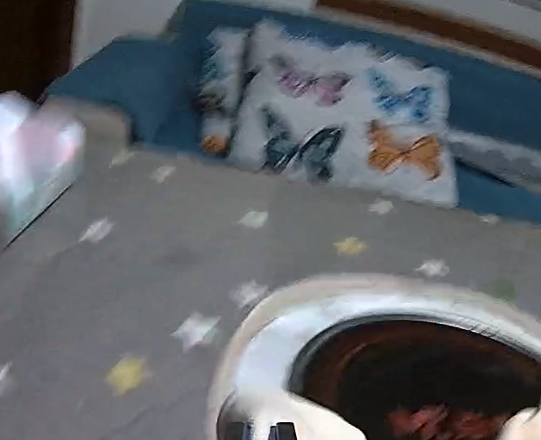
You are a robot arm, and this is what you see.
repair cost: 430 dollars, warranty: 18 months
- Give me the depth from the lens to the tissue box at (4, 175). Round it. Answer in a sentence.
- The camera is 0.39 m from the tissue box at (4, 175).
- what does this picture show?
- a blurry view of a grey surface with white and yellow stars, a round white-rimmed thing with a dark inside in front, and a blue sofa with a butterfly cushion behind.
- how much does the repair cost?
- 430 dollars
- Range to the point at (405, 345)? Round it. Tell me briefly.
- About 0.40 m.
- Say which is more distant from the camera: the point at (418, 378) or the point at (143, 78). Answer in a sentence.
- The point at (143, 78) lies farther out.
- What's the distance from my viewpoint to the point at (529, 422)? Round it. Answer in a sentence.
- The point at (529, 422) sits about 0.34 m away.
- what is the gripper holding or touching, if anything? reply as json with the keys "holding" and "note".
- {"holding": null, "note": "nothing is clearly held; the pale tips at the bottom edge are over the round dark-centred thing"}
